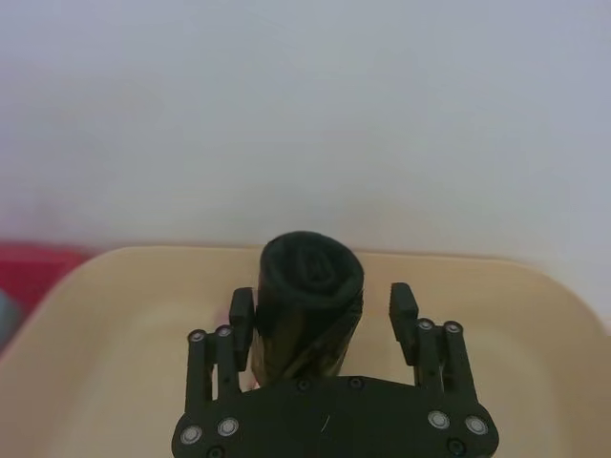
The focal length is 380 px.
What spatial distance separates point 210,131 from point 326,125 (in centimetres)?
6.7

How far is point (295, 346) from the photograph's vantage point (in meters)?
0.15

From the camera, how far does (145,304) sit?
324mm

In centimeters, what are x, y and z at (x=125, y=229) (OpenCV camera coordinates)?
(-14.6, 0.0, 30.0)

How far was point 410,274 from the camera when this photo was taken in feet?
0.80

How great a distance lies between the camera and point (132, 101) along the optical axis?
206 mm

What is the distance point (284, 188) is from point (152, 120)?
0.08m

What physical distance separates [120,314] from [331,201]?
0.704 feet

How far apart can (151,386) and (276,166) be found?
0.20 meters

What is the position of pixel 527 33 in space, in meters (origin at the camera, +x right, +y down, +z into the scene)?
(0.082, -0.073, 0.139)

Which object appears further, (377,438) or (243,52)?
(243,52)

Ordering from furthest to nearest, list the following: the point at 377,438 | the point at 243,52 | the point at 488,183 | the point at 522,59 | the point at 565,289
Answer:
1. the point at 565,289
2. the point at 488,183
3. the point at 243,52
4. the point at 522,59
5. the point at 377,438

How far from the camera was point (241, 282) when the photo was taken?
0.29 meters

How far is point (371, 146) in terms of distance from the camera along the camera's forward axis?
0.19 m

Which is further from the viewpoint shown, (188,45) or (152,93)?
(152,93)

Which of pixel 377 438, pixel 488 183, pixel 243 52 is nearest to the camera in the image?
pixel 377 438

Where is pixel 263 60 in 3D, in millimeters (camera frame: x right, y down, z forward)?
(-20, -77, 171)

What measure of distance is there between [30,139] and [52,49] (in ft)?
0.27

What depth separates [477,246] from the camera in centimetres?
22.7

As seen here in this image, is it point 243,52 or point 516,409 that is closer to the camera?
point 243,52

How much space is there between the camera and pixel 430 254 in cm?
24.0

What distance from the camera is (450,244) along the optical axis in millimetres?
231
